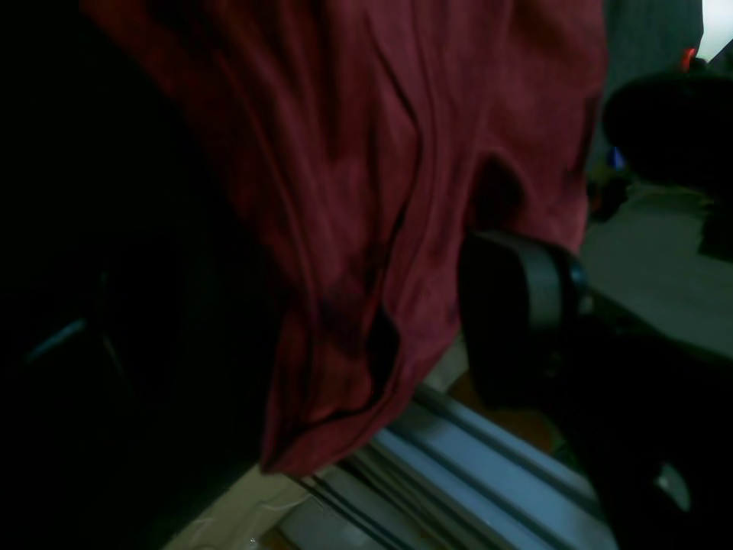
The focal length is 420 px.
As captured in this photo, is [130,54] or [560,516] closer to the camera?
[130,54]

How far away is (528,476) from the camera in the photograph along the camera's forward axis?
0.25m

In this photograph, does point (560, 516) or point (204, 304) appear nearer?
point (204, 304)

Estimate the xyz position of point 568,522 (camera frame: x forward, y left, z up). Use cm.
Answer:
(23.0, -10.8, -13.3)

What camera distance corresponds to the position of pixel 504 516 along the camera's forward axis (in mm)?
234

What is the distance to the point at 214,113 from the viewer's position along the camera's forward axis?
8.9 centimetres

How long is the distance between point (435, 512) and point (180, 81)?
26.6cm

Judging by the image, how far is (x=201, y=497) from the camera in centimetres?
14.3

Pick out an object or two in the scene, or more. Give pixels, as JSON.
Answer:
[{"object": "T-shirt", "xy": [368, 191]}]

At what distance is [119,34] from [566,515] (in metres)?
0.28

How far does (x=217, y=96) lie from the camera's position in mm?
87

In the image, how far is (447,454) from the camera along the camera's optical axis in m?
0.26

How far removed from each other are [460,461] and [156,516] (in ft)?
0.59

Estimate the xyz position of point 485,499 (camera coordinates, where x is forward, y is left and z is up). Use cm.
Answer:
(24.1, -6.7, -12.8)

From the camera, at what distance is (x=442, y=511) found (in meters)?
0.25

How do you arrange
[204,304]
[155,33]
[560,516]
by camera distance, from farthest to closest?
[560,516] > [204,304] > [155,33]

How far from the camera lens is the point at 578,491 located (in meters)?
0.24

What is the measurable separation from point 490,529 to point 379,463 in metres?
0.07
